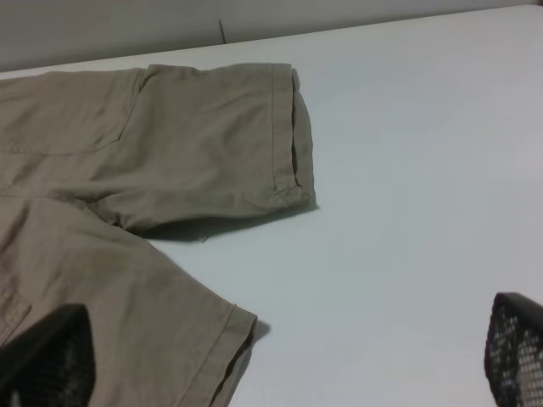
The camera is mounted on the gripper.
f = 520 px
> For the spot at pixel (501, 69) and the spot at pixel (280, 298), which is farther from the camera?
The spot at pixel (501, 69)
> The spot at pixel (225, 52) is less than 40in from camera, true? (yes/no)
Yes
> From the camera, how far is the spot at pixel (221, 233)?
18.7in
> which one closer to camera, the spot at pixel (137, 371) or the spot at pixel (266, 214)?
The spot at pixel (137, 371)
